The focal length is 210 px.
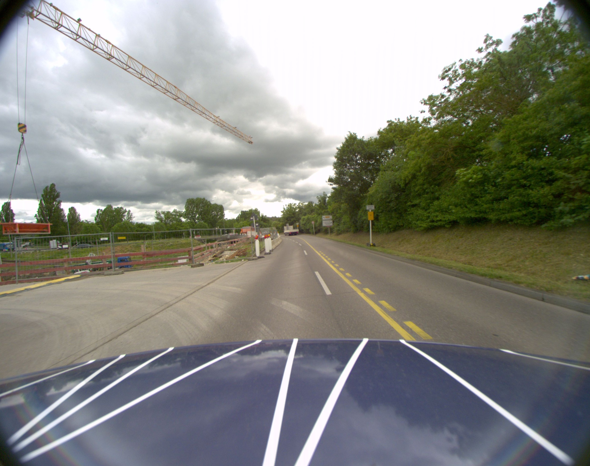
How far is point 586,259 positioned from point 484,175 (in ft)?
14.0

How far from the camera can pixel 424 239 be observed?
1139 cm

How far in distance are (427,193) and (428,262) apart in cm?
558

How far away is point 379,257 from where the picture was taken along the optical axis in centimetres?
1080

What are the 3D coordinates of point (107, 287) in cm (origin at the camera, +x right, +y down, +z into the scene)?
(-704, 197, 774)

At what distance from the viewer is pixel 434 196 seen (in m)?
10.9

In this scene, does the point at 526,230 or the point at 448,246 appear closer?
the point at 526,230

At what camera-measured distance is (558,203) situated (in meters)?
5.65

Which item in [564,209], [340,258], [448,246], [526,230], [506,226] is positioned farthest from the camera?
[340,258]

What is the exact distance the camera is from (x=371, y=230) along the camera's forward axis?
20046mm

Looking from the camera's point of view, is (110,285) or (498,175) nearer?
(498,175)

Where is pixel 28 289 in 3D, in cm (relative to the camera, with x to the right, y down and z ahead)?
(-1004, 205, 777)

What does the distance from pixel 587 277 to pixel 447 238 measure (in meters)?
5.44

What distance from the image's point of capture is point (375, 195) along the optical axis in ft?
46.2

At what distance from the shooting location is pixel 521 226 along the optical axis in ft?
22.0

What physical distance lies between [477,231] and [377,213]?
8.99 meters

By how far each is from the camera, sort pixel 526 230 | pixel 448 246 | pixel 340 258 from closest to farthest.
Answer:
1. pixel 526 230
2. pixel 448 246
3. pixel 340 258

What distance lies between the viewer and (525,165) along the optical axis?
6246 millimetres

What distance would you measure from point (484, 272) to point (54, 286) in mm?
15692

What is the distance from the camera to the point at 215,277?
8.35 meters

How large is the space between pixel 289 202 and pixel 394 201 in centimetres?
5787

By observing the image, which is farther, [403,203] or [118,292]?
[403,203]

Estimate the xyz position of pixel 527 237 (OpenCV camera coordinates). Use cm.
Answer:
(733, 8, 657)
